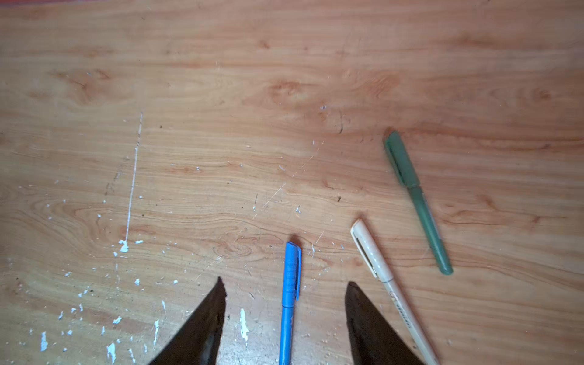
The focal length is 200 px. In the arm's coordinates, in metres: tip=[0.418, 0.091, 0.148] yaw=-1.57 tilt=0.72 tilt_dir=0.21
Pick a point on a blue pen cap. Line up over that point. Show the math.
Blue pen cap: pixel (290, 288)
Spot straight below the gripper: (305, 256)
Error right in the image ≈ -0.014 m
Error up in the image ≈ -0.027 m
Image right, in the arm's axes = (cos(yaw), sin(yaw)) = (cos(-1.57), sin(-1.57)) = (0.001, -1.000)
Image up, in the arm's axes = (-sin(yaw), cos(yaw)) = (1.000, 0.001)
Move = error right · image right + error up · image up = -0.014 · (0.001, -1.000) + (-0.027) · (1.000, 0.001) = (-0.027, 0.014) m
New position = tip + move = (0.418, 0.091) + (-0.027, 0.014) = (0.391, 0.105) m
Distance to move = √((-0.027)² + 0.014²) = 0.030 m
Lined up before the move (within 0.02 m)? 0.030 ≥ 0.02, so no
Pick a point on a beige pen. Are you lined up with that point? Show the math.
Beige pen: pixel (376, 262)
Spot straight below the gripper: (305, 256)
Error right in the image ≈ 0.070 m
Error up in the image ≈ -0.003 m
Image right, in the arm's axes = (cos(yaw), sin(yaw)) = (cos(-1.57), sin(-1.57)) = (0.001, -1.000)
Image up, in the arm's axes = (-sin(yaw), cos(yaw)) = (1.000, 0.001)
Move = error right · image right + error up · image up = 0.070 · (0.001, -1.000) + (-0.003) · (1.000, 0.001) = (-0.003, -0.070) m
New position = tip + move = (0.418, 0.091) + (-0.003, -0.070) = (0.415, 0.021) m
Distance to move = √((-0.003)² + (-0.070)²) = 0.070 m
Lined up (within 0.02 m)? 0.070 ≥ 0.02, so no
